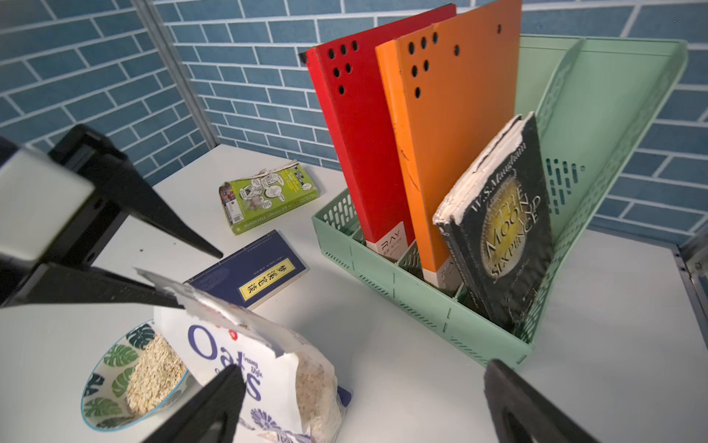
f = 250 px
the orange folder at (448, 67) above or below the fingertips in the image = above
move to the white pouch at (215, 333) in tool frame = left by 11.1 centimeters; down by 6.4 centimeters; forward by 7.5 centimeters
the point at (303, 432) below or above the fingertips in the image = below
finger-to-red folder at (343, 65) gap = 26.0 centimeters
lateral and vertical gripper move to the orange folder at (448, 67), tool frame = right by 8.2 centimeters; up by 11.1 centimeters
